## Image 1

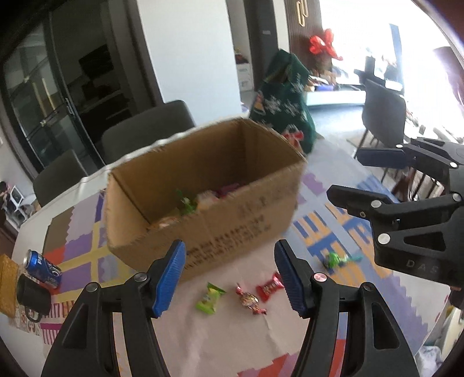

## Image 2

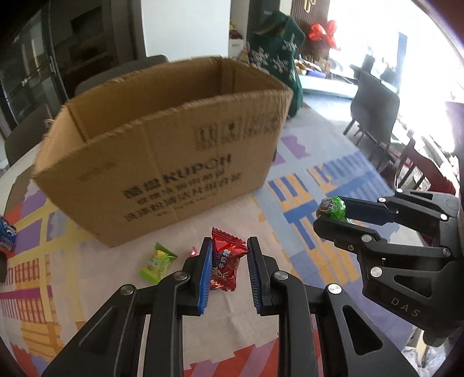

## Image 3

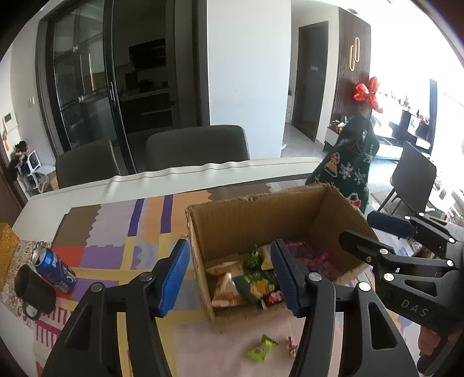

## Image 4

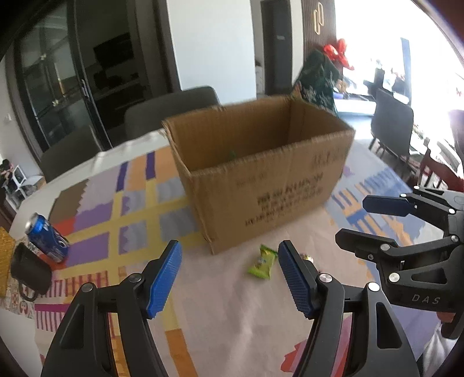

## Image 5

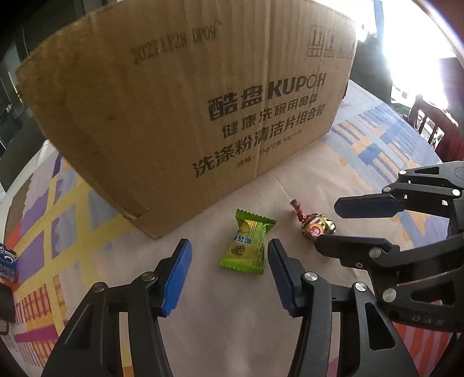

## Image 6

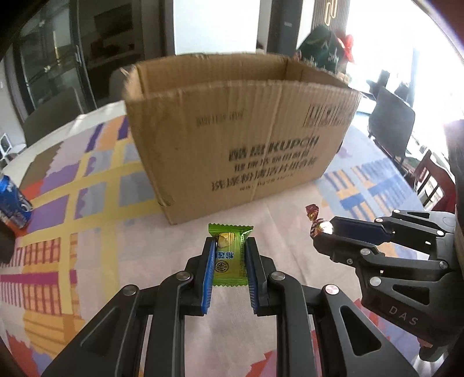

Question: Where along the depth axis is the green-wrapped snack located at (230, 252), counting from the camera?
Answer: 0.115 metres

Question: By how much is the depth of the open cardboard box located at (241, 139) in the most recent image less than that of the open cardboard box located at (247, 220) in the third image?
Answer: 0.132 metres

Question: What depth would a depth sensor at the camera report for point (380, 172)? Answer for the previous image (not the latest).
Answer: 0.158 metres

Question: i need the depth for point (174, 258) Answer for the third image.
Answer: 0.097 metres

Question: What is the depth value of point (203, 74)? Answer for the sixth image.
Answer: 0.195 metres

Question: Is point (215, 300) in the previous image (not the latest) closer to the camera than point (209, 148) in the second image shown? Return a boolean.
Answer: True

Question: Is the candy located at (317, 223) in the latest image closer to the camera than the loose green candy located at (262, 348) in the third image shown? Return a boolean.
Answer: True

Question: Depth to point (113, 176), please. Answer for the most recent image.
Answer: 0.241 metres

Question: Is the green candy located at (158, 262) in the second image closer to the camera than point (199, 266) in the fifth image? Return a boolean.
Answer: False

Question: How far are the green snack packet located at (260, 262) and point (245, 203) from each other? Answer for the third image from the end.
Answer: 0.090 metres

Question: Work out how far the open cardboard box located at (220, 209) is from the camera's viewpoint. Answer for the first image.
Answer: 0.163 metres

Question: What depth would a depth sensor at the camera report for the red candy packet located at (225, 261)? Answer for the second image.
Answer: 0.115 metres

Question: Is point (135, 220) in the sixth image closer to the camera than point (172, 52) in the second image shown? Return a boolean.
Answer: True

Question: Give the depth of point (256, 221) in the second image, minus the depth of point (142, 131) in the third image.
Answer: -2.668 metres

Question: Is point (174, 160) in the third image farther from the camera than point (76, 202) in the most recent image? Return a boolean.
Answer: True

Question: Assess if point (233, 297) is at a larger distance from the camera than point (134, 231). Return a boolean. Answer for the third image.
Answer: False

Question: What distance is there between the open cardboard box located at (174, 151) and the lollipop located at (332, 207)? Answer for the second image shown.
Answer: 0.131 metres

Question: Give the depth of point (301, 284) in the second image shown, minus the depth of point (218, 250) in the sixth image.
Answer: -0.047 metres

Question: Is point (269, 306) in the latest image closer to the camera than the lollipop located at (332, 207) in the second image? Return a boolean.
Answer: True

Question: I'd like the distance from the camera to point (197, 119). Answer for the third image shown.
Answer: 1.255 metres

